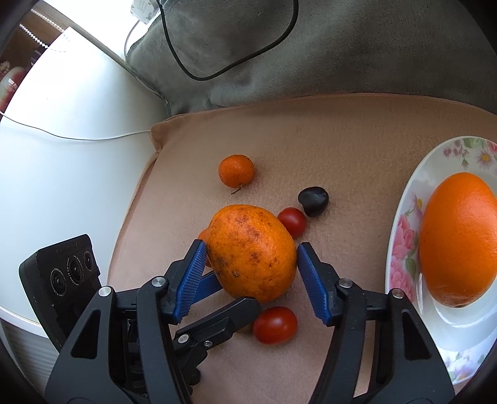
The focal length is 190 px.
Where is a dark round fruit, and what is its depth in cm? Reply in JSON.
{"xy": [314, 198], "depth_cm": 14.3}
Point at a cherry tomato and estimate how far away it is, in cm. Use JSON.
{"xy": [276, 324], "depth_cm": 11.0}
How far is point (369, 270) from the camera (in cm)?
11.1
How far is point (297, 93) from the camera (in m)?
0.189
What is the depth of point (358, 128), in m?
0.156
